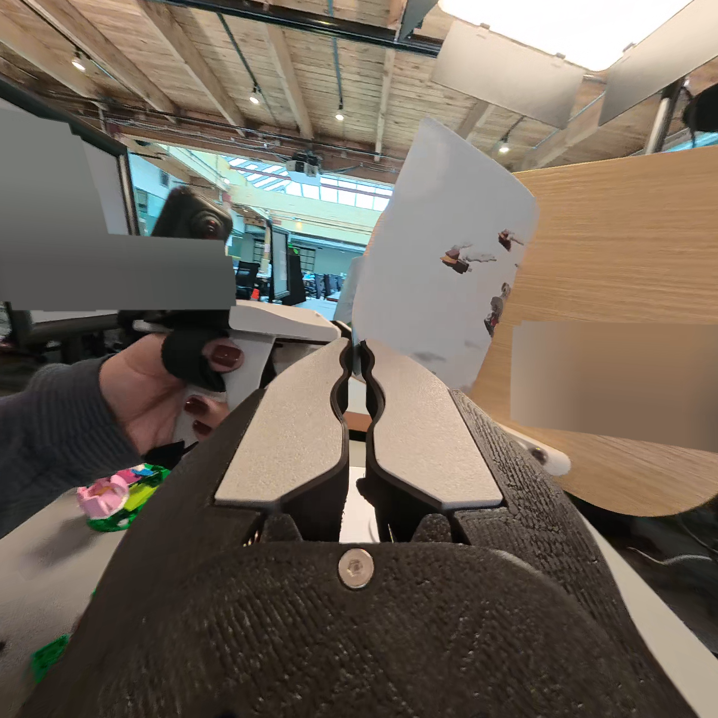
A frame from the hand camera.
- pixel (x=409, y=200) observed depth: 14cm
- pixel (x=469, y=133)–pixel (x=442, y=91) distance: 64cm
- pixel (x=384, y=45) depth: 263cm
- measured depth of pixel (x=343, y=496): 8cm
